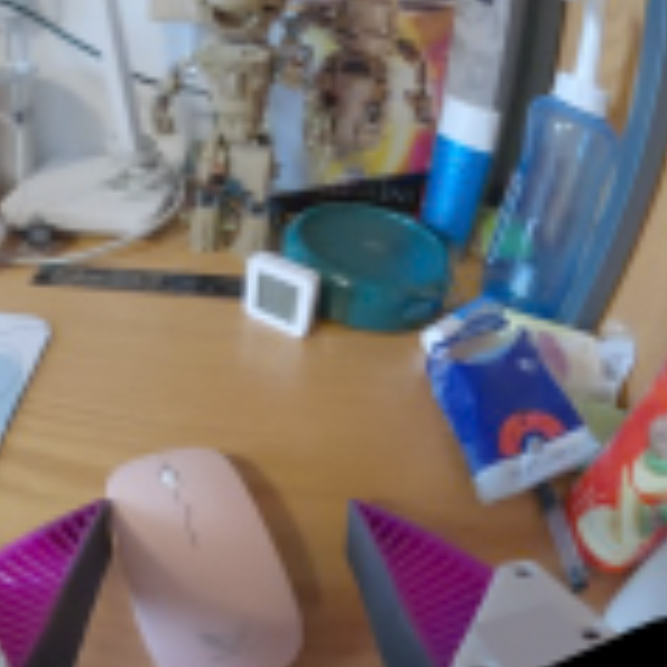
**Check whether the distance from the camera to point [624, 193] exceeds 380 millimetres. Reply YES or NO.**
NO

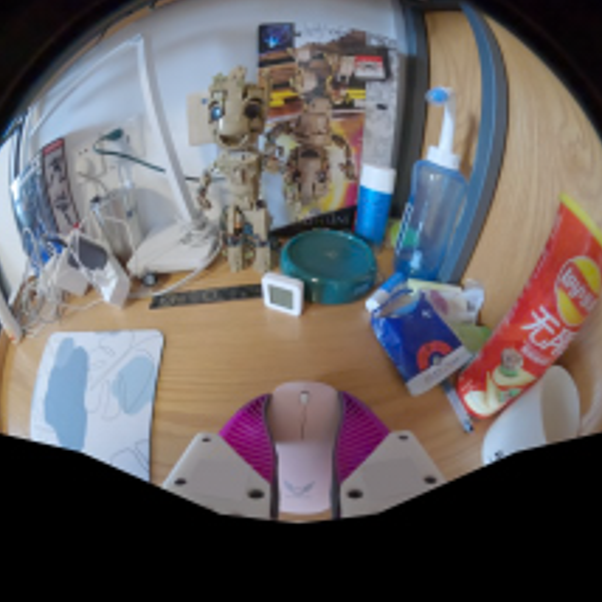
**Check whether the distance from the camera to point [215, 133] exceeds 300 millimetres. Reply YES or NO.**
NO

